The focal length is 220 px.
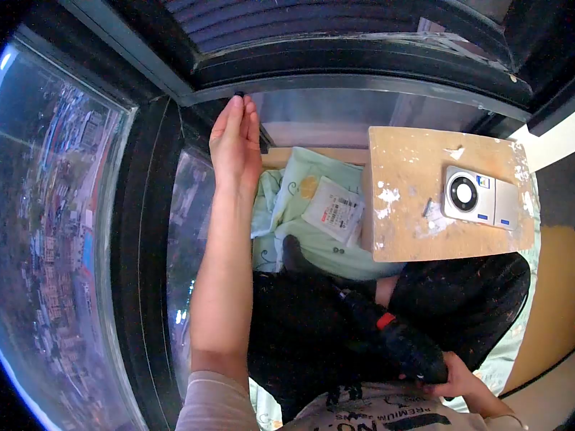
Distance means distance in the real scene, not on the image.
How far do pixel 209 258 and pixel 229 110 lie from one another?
20.4cm

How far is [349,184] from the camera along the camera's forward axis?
54.3 cm

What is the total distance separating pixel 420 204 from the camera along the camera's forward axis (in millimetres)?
270

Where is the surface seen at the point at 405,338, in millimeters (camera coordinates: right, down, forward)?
(272, 294, 410)

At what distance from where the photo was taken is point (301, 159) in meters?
0.496

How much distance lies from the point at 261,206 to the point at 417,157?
397mm

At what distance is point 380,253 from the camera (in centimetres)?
27.8

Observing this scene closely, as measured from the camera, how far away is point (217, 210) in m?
0.288

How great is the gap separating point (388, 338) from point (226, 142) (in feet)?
1.727

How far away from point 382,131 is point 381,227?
0.144m

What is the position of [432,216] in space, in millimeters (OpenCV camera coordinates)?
(201, 3, 262)

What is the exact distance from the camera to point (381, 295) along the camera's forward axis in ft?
1.380

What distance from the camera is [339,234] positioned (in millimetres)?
524

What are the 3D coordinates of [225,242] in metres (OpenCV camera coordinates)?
(-0.082, 0.036, 0.284)

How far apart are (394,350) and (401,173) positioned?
1.415 ft

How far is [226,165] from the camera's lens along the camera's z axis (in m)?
0.282

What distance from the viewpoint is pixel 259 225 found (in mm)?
543
